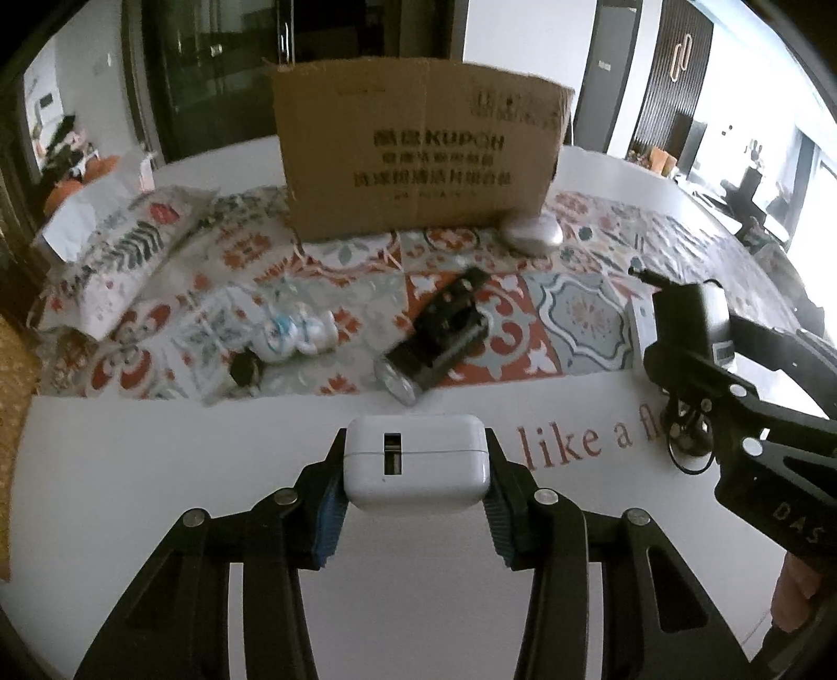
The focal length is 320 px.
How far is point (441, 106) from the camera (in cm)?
18.0
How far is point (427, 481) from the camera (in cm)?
8.3
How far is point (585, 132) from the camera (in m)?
2.50
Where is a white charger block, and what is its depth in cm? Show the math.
Position in the image: (402, 463)
Endpoints: (343, 465), (489, 464)
Size in pixels = sqrt((489 - 343)^2 + (465 - 464)^2) = 146 px
Physical size: about 4.2 cm
Distance = focal length * physical size / size in pixels = 320 * 4.2 / 146 = 9.2 cm
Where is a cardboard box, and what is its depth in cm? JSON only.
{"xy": [387, 145], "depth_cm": 20.1}
